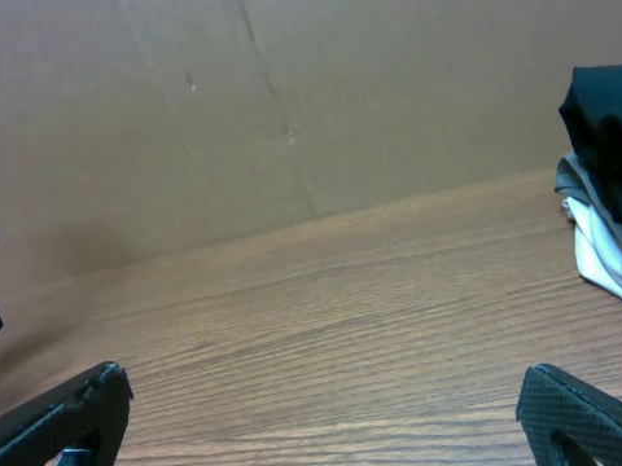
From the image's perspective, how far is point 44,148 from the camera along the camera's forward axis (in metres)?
0.62

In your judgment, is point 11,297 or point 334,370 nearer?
point 334,370

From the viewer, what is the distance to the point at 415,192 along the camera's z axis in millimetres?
612

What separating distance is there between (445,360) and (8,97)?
651 mm

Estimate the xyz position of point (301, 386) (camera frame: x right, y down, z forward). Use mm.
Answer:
(-8, 128, 350)

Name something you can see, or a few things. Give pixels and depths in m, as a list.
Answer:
- plain brown wall (301, 105): 0.566 m

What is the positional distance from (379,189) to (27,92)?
505 mm

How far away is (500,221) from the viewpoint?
0.48 m

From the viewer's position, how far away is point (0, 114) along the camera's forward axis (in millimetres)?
600

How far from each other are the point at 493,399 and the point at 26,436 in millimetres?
289

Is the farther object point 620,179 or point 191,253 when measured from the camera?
point 191,253

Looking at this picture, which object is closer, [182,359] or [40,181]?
[182,359]

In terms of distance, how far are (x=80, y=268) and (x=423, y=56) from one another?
2.111ft

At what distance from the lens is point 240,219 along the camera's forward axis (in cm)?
65.9

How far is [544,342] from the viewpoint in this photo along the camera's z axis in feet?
1.02

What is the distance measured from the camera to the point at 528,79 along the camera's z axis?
1.718ft

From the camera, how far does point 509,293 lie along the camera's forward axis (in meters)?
0.37

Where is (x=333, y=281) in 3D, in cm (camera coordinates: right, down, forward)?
(2.6, 5.5, 47.7)
